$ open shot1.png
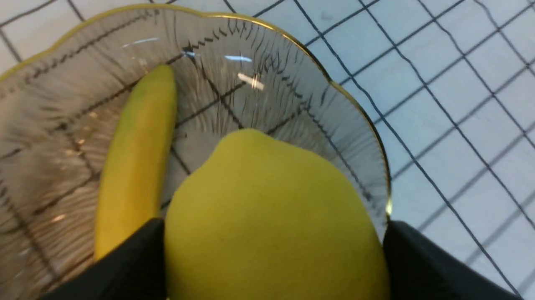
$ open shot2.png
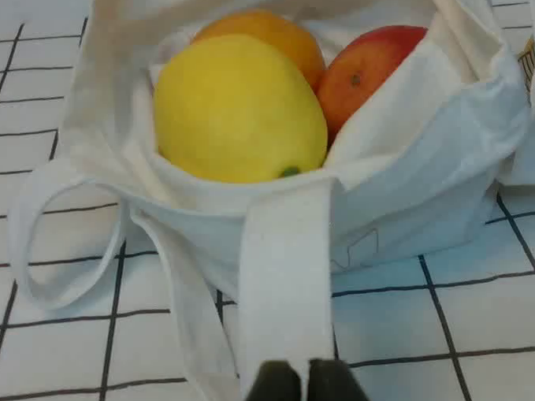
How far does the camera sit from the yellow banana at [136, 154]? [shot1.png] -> About 20.1 centimetres
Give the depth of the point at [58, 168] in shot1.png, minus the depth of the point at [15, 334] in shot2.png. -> -7.8 centimetres
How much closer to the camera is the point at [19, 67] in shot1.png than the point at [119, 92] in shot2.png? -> 14.5 centimetres
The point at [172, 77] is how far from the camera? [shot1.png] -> About 23.6 centimetres
